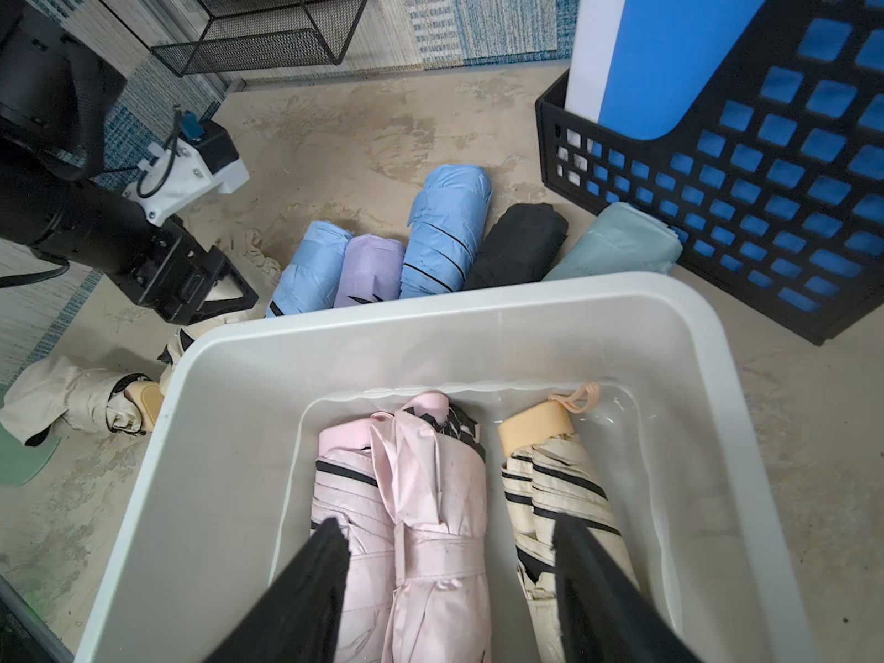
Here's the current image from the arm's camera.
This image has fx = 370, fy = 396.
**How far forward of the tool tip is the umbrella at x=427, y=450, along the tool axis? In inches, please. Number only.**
4.7

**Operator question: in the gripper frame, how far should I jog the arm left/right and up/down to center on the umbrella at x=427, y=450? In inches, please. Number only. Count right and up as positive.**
(-0.6, -3.3)

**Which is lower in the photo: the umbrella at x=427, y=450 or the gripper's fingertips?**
the gripper's fingertips

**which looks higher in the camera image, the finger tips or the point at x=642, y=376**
the point at x=642, y=376

